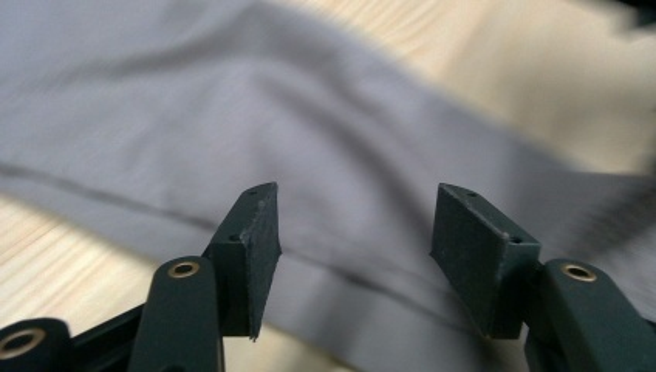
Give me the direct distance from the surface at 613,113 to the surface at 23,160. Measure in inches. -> ~15.9 inches.
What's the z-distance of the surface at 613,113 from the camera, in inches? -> ~10.9 inches.
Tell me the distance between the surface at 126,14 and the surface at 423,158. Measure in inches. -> ~9.2 inches.
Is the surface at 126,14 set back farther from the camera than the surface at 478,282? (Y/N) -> Y.
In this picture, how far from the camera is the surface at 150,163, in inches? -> ~6.8 inches.
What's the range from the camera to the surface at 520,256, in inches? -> ~2.7 inches.
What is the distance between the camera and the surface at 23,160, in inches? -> ~6.4 inches.
